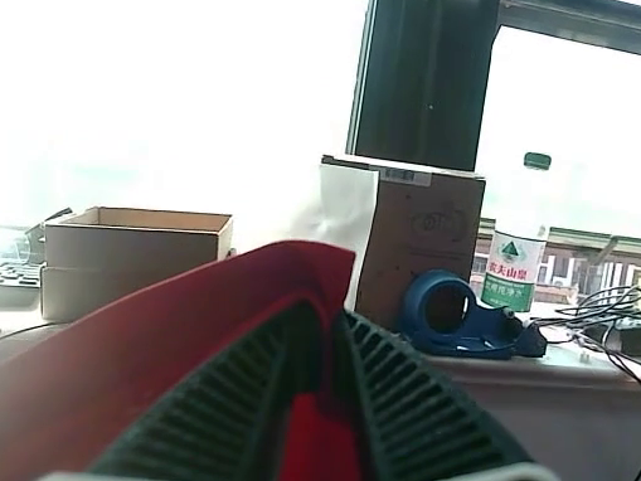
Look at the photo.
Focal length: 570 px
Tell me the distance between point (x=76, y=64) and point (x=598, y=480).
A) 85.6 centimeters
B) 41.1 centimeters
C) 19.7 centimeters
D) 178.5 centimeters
A
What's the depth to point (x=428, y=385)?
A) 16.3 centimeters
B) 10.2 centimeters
B
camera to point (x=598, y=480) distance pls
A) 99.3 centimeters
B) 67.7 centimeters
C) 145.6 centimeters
B
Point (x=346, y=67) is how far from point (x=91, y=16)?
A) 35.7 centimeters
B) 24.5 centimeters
A
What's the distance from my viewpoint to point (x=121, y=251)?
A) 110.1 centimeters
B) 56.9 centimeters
B
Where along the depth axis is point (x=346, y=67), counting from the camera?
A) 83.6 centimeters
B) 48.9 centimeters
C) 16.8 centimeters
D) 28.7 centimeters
A
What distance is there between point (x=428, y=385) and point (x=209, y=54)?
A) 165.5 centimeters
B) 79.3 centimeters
B
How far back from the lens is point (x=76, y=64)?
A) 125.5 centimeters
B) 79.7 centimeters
B
